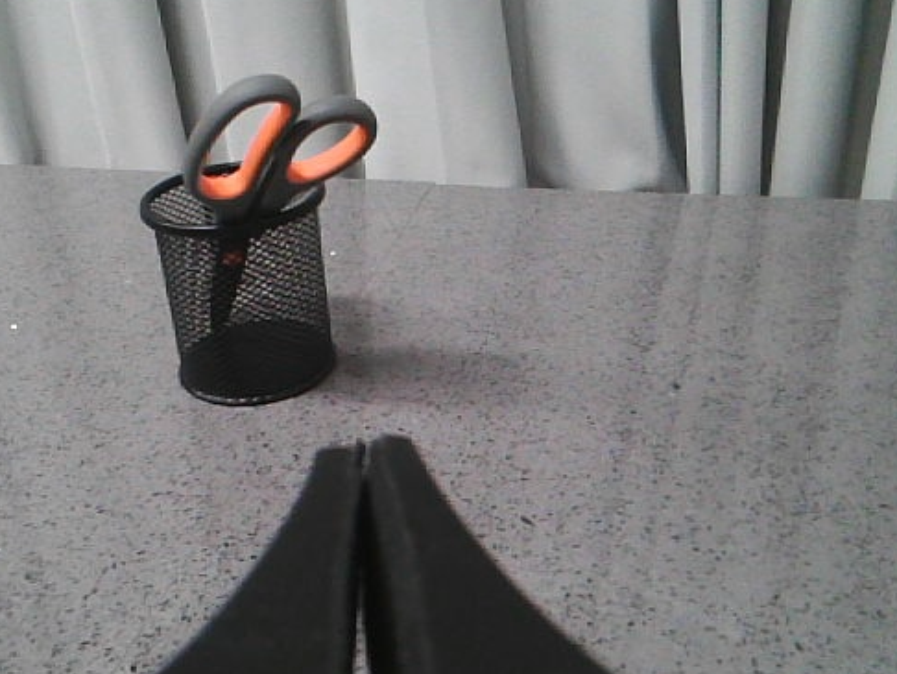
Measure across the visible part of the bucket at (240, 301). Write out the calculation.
Real size ≈ 7.4 cm
Opposite edges: (168, 293), (323, 282)
Size in the image = √((323 - 168)² + (293 - 282)²) = 155 px
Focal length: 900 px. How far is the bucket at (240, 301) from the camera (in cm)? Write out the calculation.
Depth = focal length · real size / size in the image = 900 · 7.4 / 155 = 43.0 cm
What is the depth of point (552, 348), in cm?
46.8
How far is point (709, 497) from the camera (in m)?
0.358
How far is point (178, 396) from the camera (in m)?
0.453
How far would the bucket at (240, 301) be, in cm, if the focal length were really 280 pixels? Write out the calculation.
Depth = focal length · real size / size in the image = 280 · 7.4 / 155 = 13.4 cm
